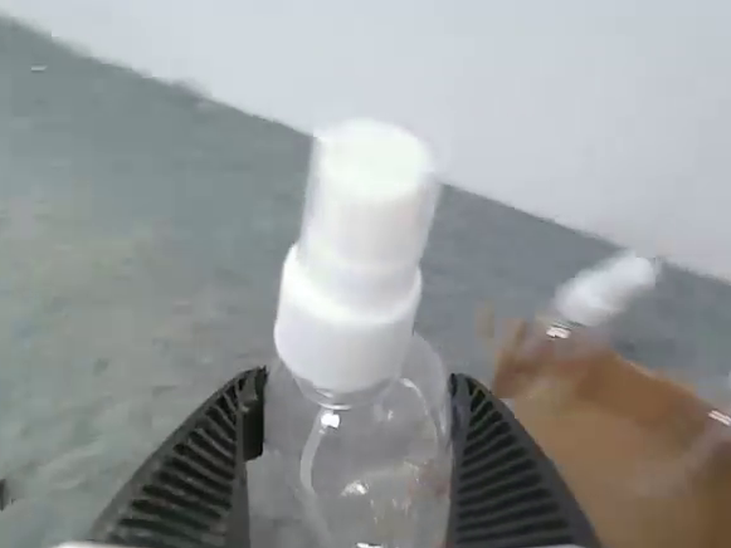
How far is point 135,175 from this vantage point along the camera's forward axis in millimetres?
486

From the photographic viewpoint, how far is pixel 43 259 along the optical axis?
421mm

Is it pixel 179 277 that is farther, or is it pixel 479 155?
pixel 479 155

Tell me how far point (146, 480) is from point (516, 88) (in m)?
0.497

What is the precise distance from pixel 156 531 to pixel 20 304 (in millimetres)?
372

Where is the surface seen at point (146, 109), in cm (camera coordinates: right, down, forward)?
(-20.8, -15.6, 55.2)

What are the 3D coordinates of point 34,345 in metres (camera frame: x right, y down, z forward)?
(-0.213, 0.046, 0.375)

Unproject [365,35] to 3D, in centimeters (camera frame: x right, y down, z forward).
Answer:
(0.0, -22.4, 53.7)

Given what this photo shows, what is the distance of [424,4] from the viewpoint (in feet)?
1.622

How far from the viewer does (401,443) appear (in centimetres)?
12.6

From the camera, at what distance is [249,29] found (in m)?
0.584

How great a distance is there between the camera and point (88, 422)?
0.342 metres

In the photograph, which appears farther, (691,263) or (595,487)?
(691,263)

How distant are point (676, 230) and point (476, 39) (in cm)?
26.7

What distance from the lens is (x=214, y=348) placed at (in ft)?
1.242

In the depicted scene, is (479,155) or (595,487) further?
(479,155)

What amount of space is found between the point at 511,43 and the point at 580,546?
1.581 feet

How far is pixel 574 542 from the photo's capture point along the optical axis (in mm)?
79

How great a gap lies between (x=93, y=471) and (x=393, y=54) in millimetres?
424

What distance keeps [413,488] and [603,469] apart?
11.67 inches

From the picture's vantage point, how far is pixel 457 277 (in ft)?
1.589
